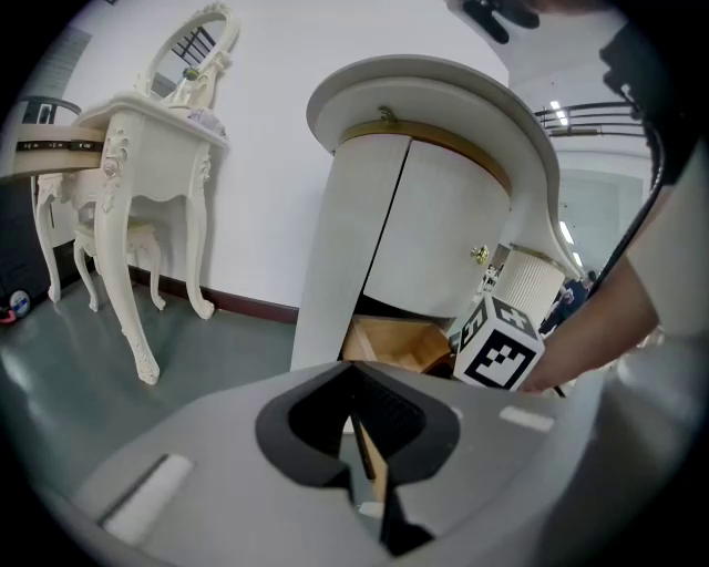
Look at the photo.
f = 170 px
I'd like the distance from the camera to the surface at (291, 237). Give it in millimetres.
656
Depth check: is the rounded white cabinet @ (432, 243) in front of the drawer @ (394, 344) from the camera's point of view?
yep
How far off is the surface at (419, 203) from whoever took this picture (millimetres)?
190
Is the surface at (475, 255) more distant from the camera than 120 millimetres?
yep
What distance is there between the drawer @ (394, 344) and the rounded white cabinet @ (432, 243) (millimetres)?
268
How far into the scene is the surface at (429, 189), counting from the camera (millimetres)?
182
